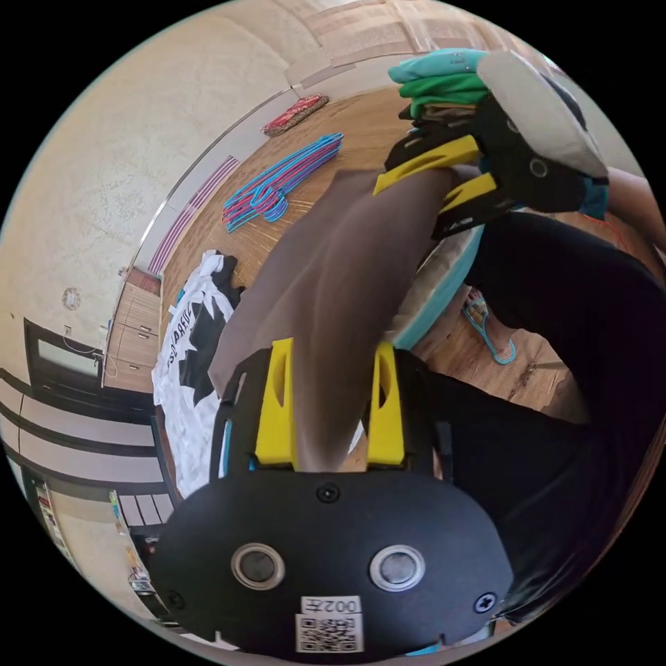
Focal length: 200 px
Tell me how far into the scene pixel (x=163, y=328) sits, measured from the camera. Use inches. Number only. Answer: 31.6
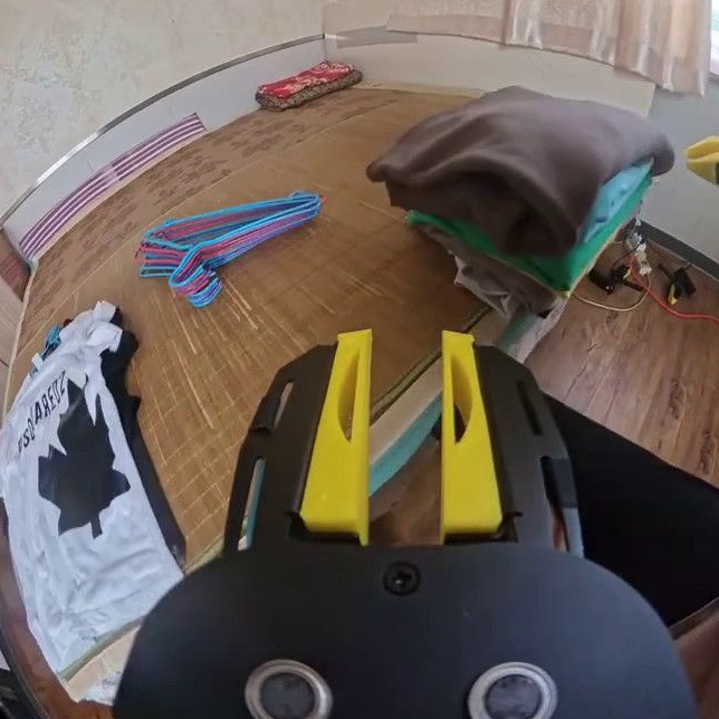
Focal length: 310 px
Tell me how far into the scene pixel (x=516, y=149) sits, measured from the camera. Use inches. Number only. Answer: 7.8
